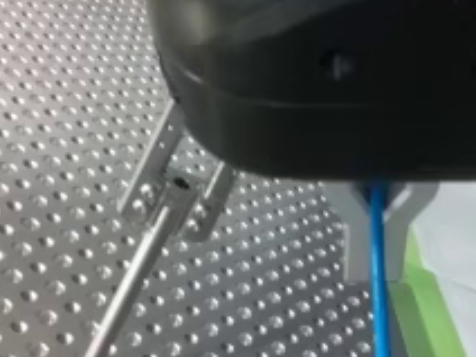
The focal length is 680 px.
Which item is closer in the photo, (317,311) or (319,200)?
(317,311)

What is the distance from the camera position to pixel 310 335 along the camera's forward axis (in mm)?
392

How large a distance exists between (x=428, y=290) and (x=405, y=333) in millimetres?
64

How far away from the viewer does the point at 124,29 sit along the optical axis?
0.606m

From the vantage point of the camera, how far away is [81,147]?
1.460 feet

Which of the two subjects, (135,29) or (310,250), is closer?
(310,250)

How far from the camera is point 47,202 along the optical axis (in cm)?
39.1

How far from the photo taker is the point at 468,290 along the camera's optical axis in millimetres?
513

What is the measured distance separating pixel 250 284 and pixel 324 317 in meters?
0.050

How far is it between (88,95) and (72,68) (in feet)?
0.098

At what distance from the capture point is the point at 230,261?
1.363 ft

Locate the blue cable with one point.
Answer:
(382, 317)

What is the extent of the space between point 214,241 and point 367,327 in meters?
0.110

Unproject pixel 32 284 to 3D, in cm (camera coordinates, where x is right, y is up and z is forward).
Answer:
(-9.7, -5.1, 34.0)

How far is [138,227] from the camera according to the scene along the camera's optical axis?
0.405m

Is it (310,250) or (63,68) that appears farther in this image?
(63,68)

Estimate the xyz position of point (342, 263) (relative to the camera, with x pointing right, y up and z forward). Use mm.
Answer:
(72, -59, 464)

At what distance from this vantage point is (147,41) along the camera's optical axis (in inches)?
23.87
